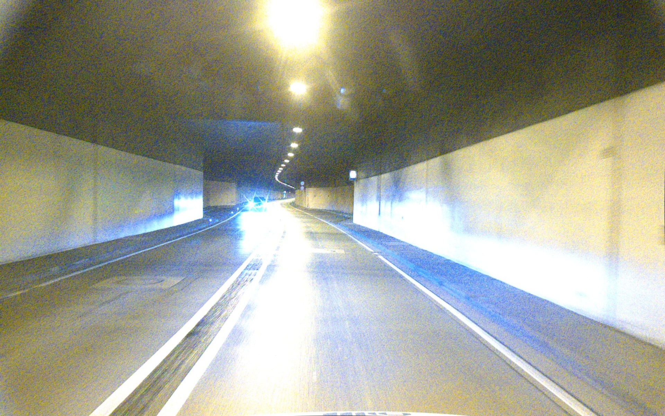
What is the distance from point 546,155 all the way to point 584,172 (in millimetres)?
1244

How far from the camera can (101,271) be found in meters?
11.3

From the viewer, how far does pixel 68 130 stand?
14.0 meters

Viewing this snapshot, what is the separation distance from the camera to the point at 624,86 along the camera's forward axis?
6609mm

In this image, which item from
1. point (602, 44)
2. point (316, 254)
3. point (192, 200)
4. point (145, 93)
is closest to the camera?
point (602, 44)

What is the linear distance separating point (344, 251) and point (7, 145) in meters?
9.07

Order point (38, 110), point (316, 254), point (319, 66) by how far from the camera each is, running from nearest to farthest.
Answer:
point (38, 110) < point (319, 66) < point (316, 254)

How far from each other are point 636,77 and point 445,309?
12.3ft

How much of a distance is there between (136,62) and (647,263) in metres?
15.5

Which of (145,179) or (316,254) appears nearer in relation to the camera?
(316,254)

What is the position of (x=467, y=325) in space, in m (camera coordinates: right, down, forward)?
(1.62, 1.44, 7.01)

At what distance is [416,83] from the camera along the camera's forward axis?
1704 cm

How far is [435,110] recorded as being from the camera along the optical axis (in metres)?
16.0

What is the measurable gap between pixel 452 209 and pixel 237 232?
40.3 feet

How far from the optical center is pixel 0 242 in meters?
10.8

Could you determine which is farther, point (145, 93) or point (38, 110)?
point (145, 93)

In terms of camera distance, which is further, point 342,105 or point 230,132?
point 230,132

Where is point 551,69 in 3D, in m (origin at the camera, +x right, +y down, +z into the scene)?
(3.29, -1.98, 8.60)

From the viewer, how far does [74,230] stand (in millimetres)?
14420

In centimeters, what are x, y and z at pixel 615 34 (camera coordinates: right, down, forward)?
(340, -198, 687)

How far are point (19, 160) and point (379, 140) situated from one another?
1830cm

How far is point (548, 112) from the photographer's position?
8682 millimetres

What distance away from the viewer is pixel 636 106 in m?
6.39
